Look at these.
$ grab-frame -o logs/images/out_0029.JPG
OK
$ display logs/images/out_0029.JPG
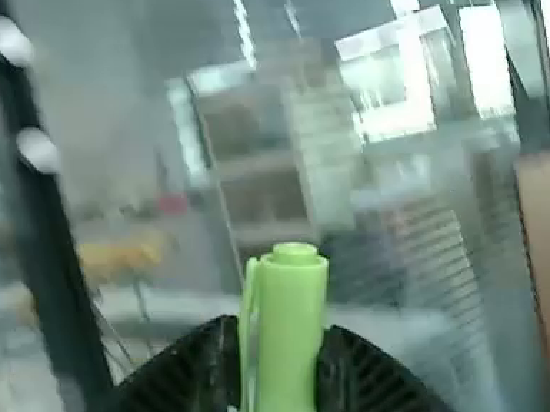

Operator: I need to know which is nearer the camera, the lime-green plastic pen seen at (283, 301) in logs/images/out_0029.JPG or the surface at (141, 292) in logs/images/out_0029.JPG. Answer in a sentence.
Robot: The nearer one is the lime-green plastic pen seen at (283, 301) in logs/images/out_0029.JPG.
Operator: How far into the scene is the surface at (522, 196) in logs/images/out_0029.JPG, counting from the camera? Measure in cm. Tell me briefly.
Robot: Estimated at 93.6 cm.
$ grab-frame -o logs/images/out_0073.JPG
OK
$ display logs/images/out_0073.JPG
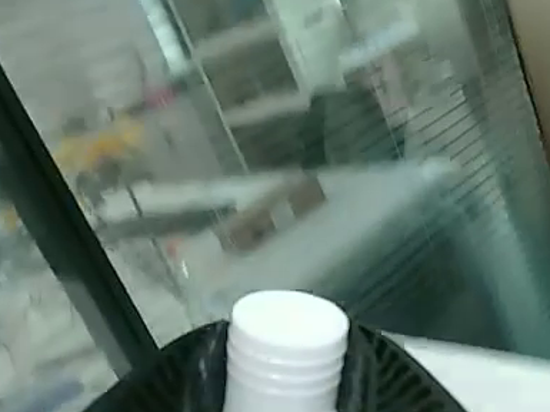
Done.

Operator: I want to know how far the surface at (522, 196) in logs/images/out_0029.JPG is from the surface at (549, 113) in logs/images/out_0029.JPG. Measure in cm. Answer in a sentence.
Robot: The distance is about 17.5 cm.
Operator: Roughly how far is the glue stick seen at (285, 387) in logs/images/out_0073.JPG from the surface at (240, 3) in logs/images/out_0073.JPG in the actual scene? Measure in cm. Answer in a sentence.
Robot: It's about 63.2 cm.
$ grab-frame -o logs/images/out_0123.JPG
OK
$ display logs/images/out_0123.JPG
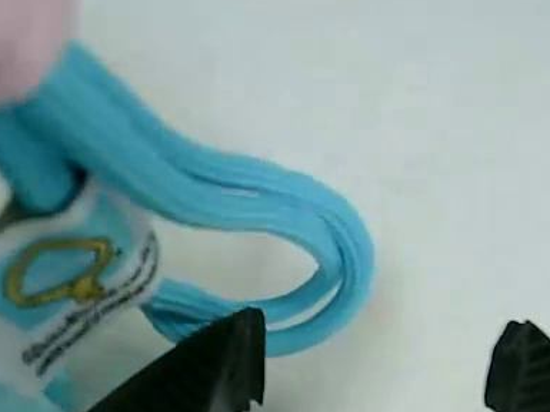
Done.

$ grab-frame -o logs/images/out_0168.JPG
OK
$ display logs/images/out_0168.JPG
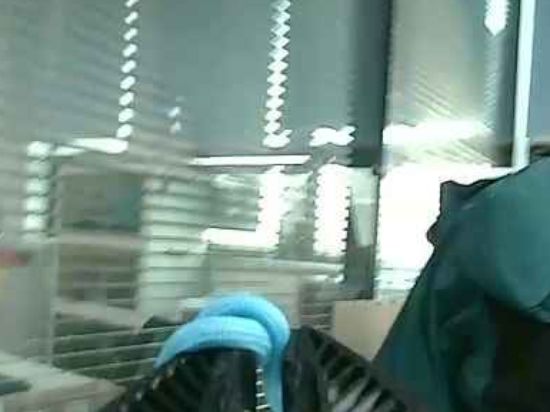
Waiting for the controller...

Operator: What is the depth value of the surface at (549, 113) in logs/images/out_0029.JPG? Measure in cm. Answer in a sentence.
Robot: It's roughly 102.2 cm from the lens.
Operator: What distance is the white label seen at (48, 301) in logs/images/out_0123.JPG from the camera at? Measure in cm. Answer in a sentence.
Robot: It's about 10.5 cm away.
